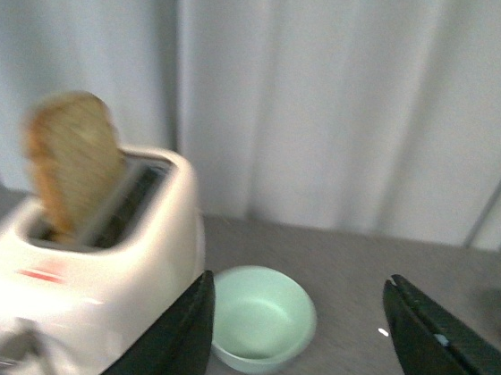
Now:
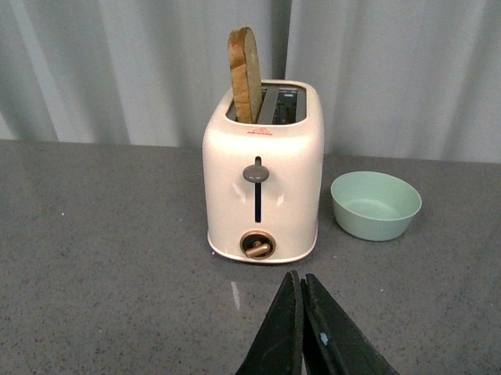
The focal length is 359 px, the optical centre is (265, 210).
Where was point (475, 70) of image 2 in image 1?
[409, 144]
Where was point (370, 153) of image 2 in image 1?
[289, 220]
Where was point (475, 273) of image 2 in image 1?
out of view
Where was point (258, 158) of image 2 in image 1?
[27, 319]
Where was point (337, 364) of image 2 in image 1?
on the gripper
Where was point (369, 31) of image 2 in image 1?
[283, 88]
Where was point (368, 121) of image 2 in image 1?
[285, 187]
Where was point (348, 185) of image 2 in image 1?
[236, 282]
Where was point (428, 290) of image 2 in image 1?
out of view
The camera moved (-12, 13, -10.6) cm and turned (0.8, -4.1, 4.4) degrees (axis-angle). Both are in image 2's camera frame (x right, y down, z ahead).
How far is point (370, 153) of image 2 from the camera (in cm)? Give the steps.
Same point in image 1: (289, 220)
Lens distortion: small
With the camera's turn undone = (289, 220) rotated by (-0.8, 4.1, -4.4) degrees = (316, 222)
Parallax in y = 222 − 153 = 69 px
Pixels from centre = 222 − 210 = 12 px
Depth = (focal length × move down − pixels from centre × move ahead) / parallax = (359 × 13 − 12 × (-10.6)) / 69 = (4667 − (-127.2)) / 69 = 4794.2 / 69 = 69.5 cm
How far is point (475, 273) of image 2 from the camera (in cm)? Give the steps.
Same point in image 1: out of view, so can't triangulate
Estimated depth ≈ 42.2 cm
